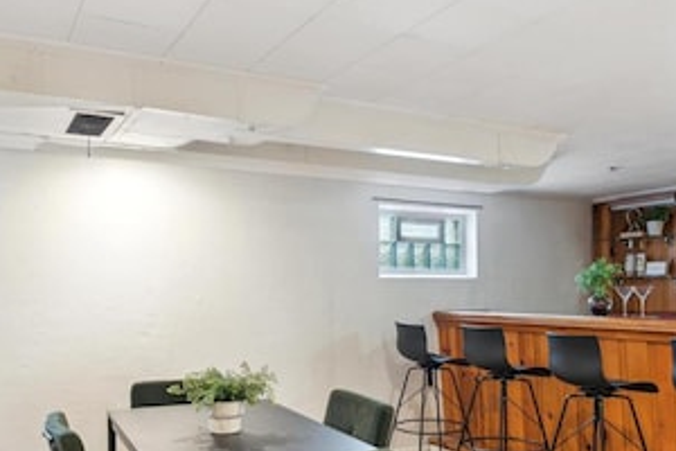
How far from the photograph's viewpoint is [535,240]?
6.43 m

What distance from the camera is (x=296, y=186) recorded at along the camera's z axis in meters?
5.09

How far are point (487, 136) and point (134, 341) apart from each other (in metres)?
2.64

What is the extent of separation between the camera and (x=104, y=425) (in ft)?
14.1

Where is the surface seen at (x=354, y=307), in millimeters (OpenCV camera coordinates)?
(139, 652, 5245)

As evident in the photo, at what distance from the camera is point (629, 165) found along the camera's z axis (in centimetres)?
529

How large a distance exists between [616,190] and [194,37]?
4786 mm

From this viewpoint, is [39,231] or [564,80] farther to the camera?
[39,231]

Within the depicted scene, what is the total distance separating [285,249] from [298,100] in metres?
1.69

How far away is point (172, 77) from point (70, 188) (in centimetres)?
149

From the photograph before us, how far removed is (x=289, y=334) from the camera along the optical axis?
495 centimetres

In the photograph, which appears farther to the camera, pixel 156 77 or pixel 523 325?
pixel 523 325

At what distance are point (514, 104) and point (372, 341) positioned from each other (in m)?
2.26

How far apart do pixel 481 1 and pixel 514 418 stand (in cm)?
321

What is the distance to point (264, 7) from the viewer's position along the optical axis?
2.59 metres

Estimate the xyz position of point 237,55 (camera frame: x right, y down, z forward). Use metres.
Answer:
(-0.44, -0.74, 3.10)

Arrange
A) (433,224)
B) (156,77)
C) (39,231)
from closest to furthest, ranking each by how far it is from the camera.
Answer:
1. (156,77)
2. (39,231)
3. (433,224)

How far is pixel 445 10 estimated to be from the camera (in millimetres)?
2607

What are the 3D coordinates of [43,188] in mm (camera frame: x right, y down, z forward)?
(-1793, -212, 4258)

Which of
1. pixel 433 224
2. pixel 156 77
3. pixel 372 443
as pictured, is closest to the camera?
pixel 372 443

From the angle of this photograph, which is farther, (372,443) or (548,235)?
(548,235)

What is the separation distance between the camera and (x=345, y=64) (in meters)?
3.23

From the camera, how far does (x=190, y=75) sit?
10.7 ft
